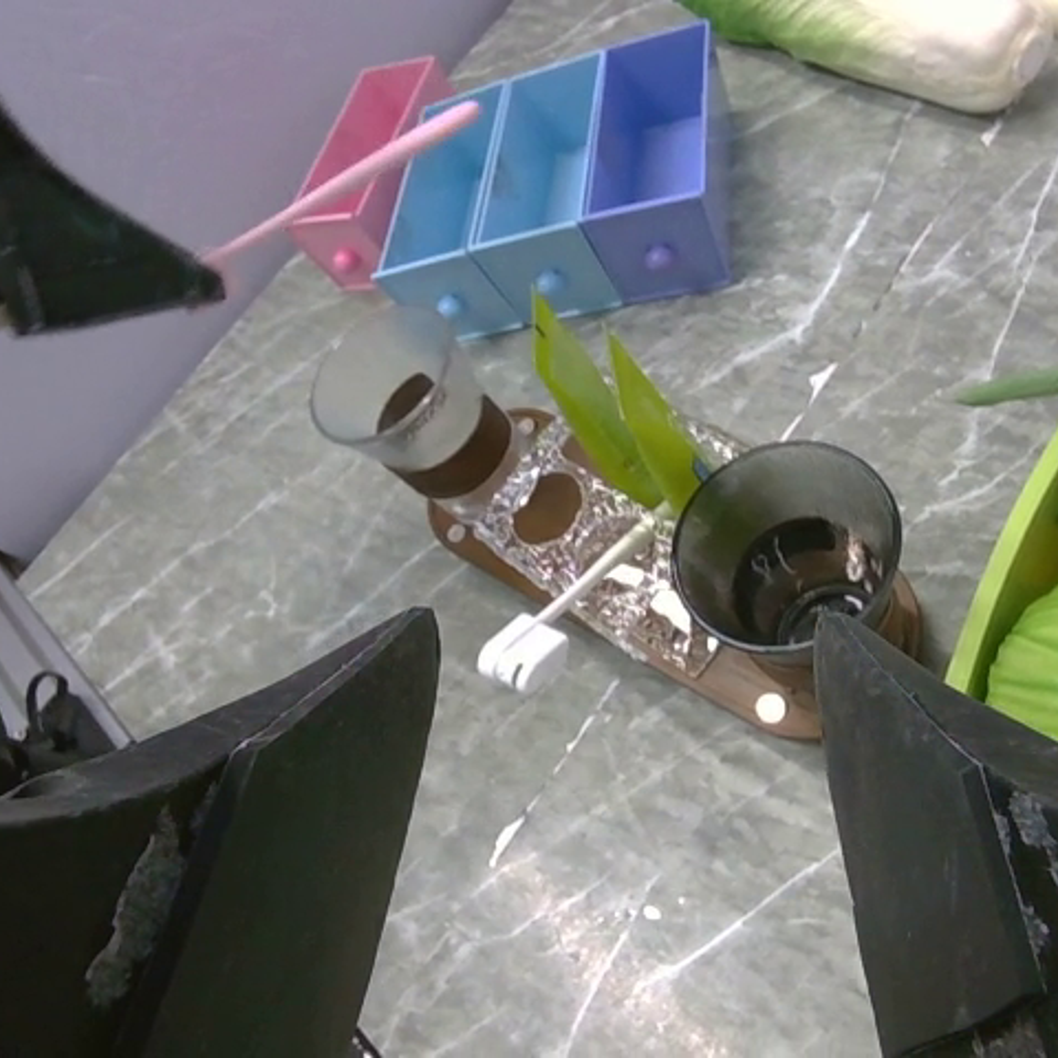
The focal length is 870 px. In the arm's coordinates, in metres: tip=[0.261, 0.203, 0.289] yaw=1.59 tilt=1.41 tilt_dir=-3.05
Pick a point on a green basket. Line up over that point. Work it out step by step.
Green basket: pixel (1041, 549)
Where the gripper would land: (884, 865)
Error right in the picture ~ 0.085 m
Error up in the picture ~ 0.105 m
Picture right, in the arm's axes = (cos(yaw), sin(yaw)) = (cos(1.59), sin(1.59)) = (-0.019, 1.000)
Picture up, in the arm's axes = (-sin(yaw), cos(yaw)) = (-1.000, -0.019)
Move = error right * picture right + error up * picture up = 0.085 * (-0.019, 1.000) + 0.105 * (-1.000, -0.019) = (-0.107, 0.083) m
Goal = tip + move = (0.261, 0.203) + (-0.107, 0.083) = (0.154, 0.286) m
Length of the move = sqrt((-0.107)**2 + 0.083**2) = 0.135 m
Already lined up (within 0.02 m)? 0.135 >= 0.02, so no
